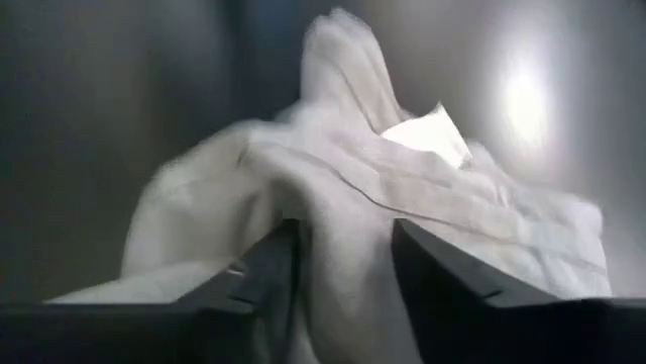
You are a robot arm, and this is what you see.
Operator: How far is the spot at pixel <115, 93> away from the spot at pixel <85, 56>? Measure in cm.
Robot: 2.9 centimetres or so.
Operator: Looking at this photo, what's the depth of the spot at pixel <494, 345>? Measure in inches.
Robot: It's about 2.3 inches away.
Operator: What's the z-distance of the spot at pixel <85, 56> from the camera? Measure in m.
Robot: It's 0.158 metres away.
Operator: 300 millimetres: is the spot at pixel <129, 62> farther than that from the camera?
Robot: no
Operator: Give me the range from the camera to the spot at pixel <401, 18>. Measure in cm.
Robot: Looks like 21.4 centimetres.
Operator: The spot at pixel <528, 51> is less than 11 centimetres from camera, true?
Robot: no
